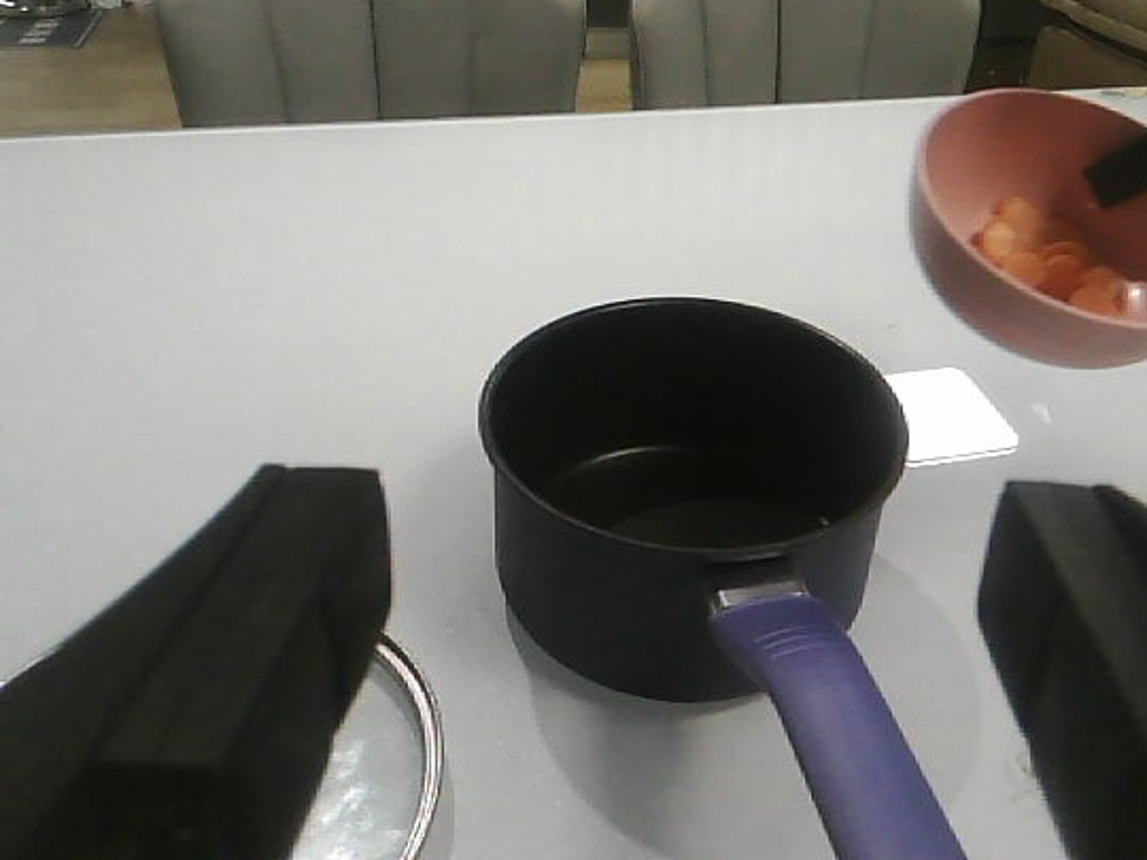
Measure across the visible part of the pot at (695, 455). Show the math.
True size ≈ 13.9 cm
Edge pixels: (516, 616), (868, 570)
Apparent size = sqrt((868 - 516)^2 + (616 - 570)^2) = 355 px
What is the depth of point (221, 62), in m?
1.172
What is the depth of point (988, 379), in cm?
60.1
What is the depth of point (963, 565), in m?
0.469
